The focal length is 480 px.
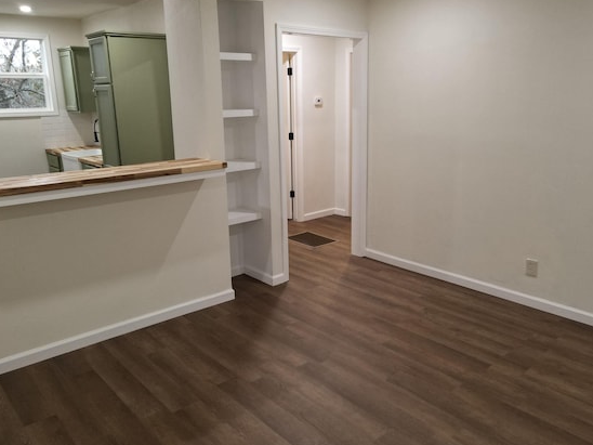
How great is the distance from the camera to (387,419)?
2375 millimetres

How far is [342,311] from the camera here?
3.59 m

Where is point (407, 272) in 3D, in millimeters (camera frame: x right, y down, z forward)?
(1008, 451, 4365)

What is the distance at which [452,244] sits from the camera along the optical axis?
401cm

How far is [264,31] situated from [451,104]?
1.57 m

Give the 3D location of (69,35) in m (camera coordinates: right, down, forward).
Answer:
(-2.93, -2.42, 6.22)

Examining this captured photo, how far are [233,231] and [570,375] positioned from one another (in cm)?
272

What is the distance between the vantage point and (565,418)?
235 cm

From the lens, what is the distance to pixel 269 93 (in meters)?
3.69

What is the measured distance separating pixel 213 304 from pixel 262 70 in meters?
1.83

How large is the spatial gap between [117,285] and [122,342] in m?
0.38

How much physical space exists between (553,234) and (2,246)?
139 inches

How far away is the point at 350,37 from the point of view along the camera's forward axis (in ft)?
13.8

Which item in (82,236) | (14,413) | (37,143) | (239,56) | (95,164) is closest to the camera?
(14,413)

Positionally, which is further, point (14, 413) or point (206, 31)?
point (206, 31)

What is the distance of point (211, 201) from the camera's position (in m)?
3.55

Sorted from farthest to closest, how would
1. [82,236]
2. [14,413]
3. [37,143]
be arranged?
1. [37,143]
2. [82,236]
3. [14,413]

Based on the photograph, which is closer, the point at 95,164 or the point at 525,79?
the point at 525,79

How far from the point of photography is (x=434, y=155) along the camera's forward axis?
157 inches

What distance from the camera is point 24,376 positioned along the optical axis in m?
2.84

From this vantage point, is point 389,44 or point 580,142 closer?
point 580,142

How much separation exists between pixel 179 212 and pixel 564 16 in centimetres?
287

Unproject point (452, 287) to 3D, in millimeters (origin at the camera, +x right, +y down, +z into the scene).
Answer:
(1299, 538, 3986)
